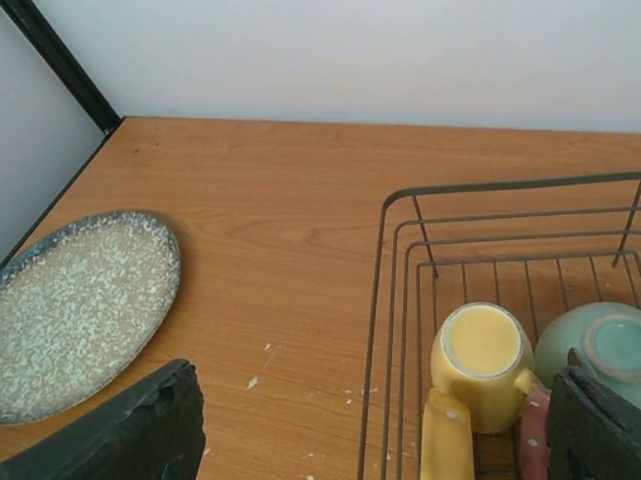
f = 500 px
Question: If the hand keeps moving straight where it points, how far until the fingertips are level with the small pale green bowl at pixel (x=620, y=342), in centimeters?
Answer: 21.0 cm

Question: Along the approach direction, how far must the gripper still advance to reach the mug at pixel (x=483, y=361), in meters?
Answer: 0.181 m

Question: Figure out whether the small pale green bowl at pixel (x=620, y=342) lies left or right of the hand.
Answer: right

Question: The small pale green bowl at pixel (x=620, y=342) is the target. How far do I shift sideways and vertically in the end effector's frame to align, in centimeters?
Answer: right by 18.1 cm / down by 18.0 cm

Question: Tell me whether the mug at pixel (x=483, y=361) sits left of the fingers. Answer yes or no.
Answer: no

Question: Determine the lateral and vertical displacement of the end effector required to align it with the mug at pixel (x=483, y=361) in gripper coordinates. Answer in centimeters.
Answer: right by 7.4 cm / down by 17.1 cm

